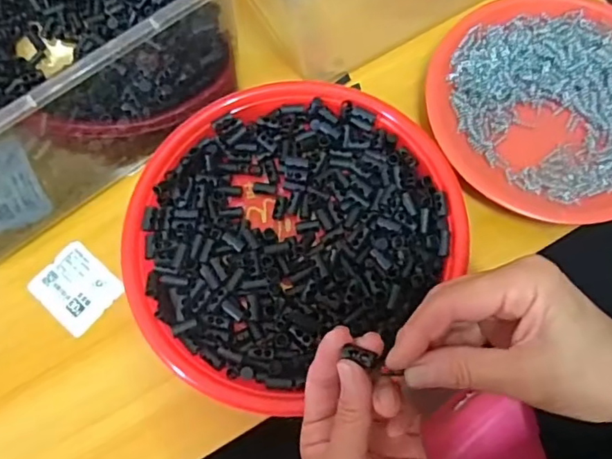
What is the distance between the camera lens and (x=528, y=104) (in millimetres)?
433

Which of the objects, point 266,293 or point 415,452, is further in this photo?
point 266,293

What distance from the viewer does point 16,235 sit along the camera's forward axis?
16.40 inches

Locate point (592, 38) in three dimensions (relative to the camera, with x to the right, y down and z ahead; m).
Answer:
(0.230, -0.153, 0.428)

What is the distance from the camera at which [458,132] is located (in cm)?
42.3

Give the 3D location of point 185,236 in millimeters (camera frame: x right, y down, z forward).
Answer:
(-87, 5, 403)

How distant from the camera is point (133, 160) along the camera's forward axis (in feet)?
1.431

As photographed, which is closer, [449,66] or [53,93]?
[53,93]

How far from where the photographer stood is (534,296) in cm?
25.5

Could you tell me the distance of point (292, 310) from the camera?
382 mm

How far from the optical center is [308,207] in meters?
0.413

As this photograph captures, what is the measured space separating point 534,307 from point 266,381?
0.622 feet

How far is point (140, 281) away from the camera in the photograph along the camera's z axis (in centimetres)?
39.3

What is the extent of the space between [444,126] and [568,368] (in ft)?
0.714

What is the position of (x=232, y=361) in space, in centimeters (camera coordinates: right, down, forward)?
(-4.9, 9.0, 37.6)

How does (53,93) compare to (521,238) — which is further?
(521,238)

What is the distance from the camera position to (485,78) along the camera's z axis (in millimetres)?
428

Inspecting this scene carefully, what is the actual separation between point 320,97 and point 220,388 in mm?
227

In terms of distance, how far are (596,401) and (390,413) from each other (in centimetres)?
9.6

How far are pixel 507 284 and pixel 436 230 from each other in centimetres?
13.2

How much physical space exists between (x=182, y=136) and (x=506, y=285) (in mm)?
268
